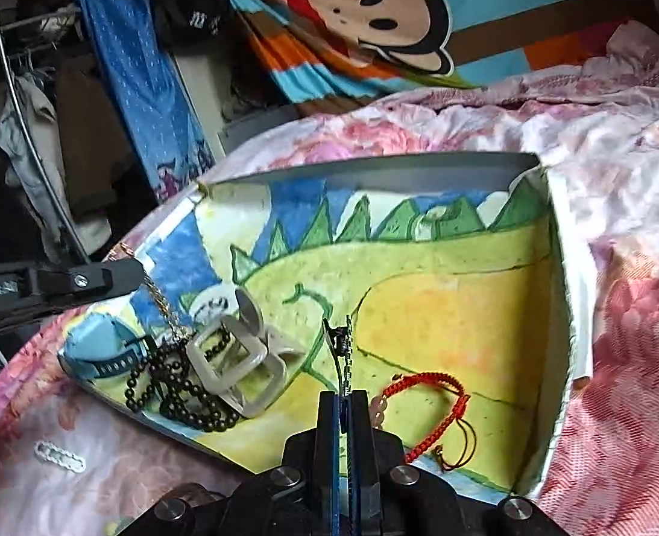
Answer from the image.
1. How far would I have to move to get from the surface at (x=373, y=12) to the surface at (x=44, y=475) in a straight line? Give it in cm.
160.8 centimetres.
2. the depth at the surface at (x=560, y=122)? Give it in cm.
54.3 centimetres.
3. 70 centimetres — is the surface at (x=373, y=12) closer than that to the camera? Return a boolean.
False
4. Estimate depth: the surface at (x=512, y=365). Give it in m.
0.155 metres.
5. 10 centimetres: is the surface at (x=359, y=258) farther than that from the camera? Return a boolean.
True
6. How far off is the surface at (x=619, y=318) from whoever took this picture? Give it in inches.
5.8 inches.
